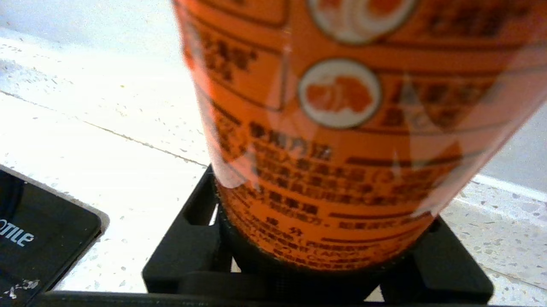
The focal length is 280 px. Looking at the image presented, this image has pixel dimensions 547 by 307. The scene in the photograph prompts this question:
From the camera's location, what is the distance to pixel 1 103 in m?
0.217

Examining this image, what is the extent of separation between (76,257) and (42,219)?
31 millimetres

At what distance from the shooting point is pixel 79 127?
0.653 ft

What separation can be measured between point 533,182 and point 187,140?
0.166 metres

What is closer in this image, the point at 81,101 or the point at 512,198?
the point at 512,198

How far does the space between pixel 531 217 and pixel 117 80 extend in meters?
0.216

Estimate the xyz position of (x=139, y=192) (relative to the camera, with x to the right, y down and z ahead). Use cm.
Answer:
(-8.0, 2.1, 16.4)

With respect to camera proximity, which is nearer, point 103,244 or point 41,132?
point 103,244

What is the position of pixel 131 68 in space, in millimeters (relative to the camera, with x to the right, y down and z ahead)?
(-85, -52, 163)

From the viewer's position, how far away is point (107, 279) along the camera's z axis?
13.2 centimetres

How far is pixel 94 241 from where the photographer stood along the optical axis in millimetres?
144

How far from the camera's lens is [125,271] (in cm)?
13.4

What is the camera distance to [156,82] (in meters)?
0.158

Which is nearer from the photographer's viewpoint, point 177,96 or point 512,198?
point 512,198

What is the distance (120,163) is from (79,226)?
0.047 meters

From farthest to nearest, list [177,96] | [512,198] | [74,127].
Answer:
[74,127]
[177,96]
[512,198]

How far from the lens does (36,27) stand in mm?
172

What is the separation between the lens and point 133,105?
16.3 cm

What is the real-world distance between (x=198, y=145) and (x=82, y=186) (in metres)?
0.076

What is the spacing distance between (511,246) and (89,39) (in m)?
0.239

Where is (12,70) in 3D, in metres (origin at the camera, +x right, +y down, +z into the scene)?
(-0.186, -0.061, 0.194)

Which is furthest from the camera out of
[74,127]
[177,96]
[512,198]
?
[74,127]

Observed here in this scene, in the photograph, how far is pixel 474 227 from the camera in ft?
0.397
